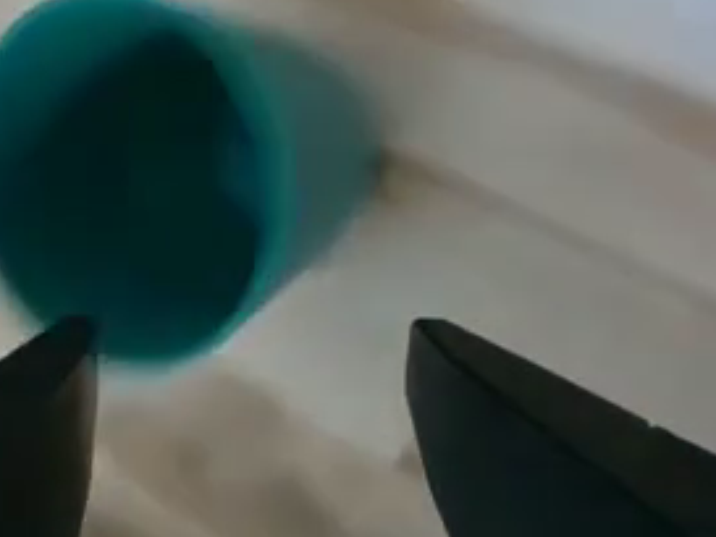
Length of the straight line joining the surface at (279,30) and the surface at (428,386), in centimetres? Close to 17.7 centimetres.
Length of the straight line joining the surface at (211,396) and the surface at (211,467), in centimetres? Close to 2.5 centimetres.
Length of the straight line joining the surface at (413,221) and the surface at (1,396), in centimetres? Close to 18.8 centimetres.
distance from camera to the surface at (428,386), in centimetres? 10.4 centimetres.
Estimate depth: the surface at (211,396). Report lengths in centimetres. Maybe 29.0 centimetres.
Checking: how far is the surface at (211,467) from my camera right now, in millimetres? About 295 millimetres.
